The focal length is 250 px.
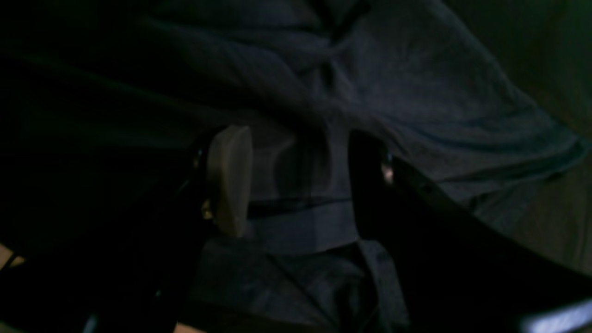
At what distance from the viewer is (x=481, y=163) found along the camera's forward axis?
203 mm

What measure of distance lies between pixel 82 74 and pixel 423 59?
20.5 cm

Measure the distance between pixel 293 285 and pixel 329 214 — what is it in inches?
2.18

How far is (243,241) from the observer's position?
16.2cm

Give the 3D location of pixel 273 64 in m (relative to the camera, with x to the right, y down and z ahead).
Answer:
(-0.014, -0.060, 0.149)

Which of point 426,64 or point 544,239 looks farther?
point 544,239

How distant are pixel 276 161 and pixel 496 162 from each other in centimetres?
18.3

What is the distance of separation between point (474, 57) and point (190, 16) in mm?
195

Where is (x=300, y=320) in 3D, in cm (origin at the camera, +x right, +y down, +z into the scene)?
(0.3, 11.1, 18.4)

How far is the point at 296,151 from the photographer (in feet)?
0.532

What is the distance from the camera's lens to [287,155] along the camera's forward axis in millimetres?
161

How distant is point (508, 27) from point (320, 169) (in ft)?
0.596

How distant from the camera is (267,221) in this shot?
0.164m

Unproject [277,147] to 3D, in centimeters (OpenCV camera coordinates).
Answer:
(-1.2, -1.2, 15.9)

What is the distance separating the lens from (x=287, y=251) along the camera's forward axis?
0.169m

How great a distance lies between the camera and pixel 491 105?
19.7 cm

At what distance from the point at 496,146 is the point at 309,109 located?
0.162 metres

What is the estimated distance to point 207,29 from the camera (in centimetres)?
13.8

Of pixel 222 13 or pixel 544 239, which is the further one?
pixel 544 239

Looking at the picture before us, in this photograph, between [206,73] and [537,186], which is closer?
[206,73]

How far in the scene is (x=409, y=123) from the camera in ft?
0.592
